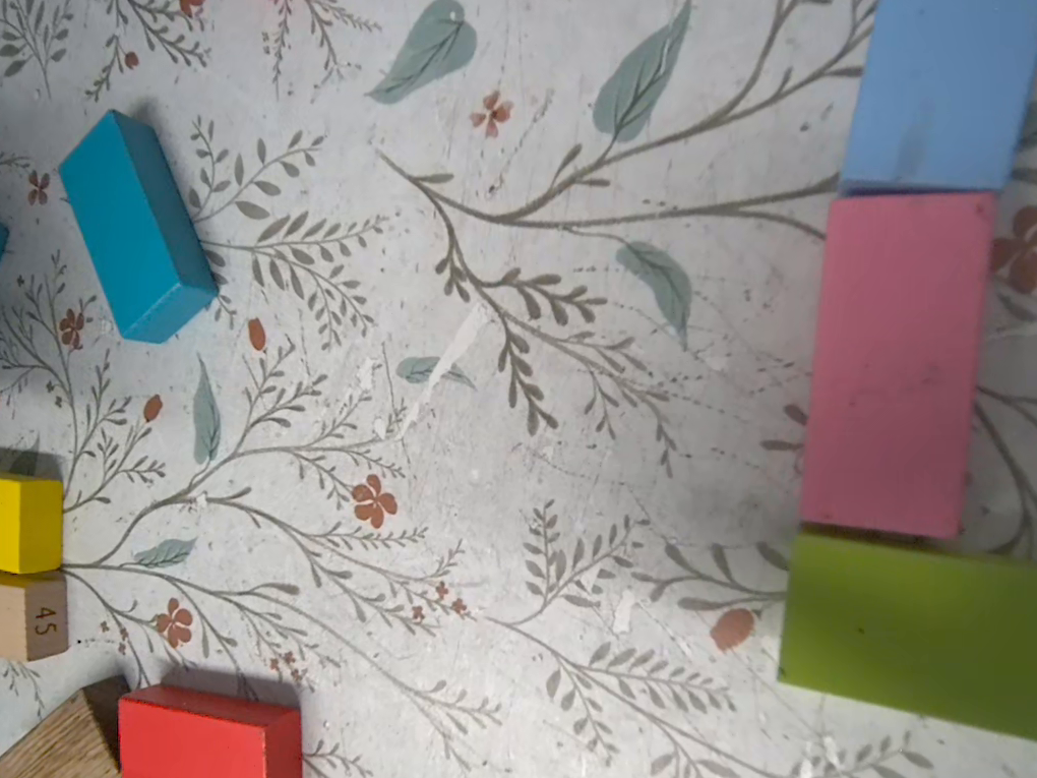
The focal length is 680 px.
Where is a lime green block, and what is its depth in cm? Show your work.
Position in the image: (988, 642)
Edge pixels: (948, 719), (984, 557)
Apparent size = sqrt((984 - 948)**2 + (719 - 557)**2) = 166 px
Actual size ~ 3.0 cm
Distance = focal length * actual size / apparent size = 680 * 3.0 / 166 = 12.3 cm
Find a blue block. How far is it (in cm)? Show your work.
Position in the image: (120, 184)
Edge pixels: (87, 245), (184, 207)
Apparent size = sqrt((184 - 87)**2 + (245 - 207)**2) = 104 px
Actual size ~ 3.3 cm
Distance = focal length * actual size / apparent size = 680 * 3.3 / 104 = 21.6 cm
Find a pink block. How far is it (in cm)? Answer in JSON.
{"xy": [900, 324], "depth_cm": 13.1}
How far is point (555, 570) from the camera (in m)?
0.176
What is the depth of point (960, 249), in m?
0.127
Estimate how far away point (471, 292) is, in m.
0.181
